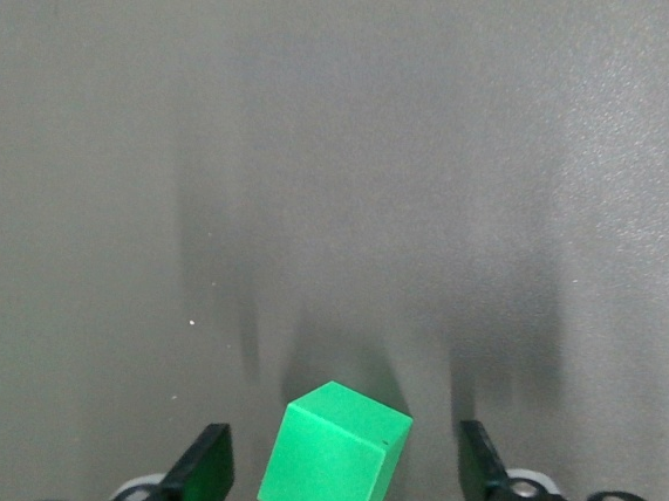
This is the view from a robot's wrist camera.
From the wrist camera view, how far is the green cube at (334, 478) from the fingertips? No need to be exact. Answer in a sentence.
Right now, the green cube at (334, 478) is 3 centimeters from the gripper tips.

